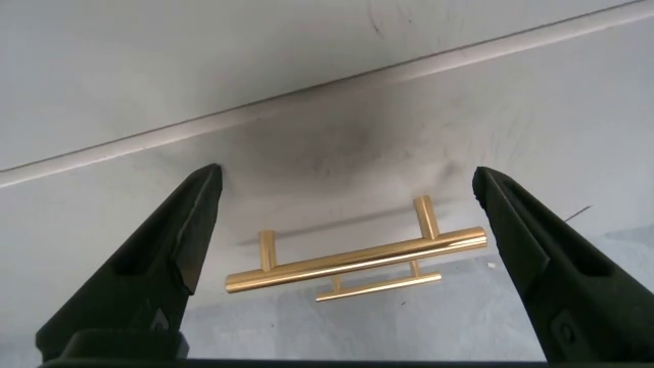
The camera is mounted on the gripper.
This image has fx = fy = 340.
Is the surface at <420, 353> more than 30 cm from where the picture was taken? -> Yes
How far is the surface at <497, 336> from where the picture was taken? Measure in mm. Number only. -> 527
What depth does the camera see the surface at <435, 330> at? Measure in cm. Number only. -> 53.9
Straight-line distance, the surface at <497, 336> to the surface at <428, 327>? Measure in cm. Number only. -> 10.8
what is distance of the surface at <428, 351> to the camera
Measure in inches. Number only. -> 21.9
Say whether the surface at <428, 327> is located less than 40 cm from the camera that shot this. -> No
